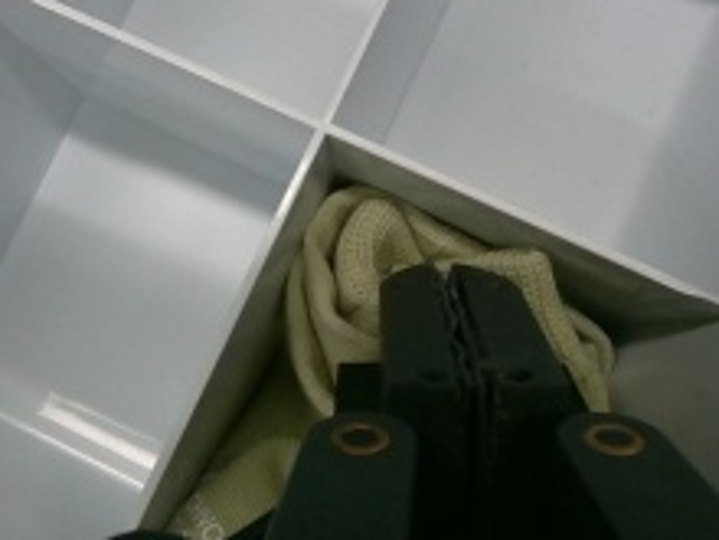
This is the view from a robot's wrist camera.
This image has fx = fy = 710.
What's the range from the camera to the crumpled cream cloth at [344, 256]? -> 93 mm.
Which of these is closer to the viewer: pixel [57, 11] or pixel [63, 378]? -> Pixel [57, 11].
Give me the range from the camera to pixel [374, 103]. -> 117 mm.
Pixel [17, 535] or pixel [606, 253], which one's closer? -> Pixel [606, 253].
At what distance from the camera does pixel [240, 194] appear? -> 146 mm.
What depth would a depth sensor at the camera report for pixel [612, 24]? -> 147 mm.
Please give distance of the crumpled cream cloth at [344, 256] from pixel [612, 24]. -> 92 mm.
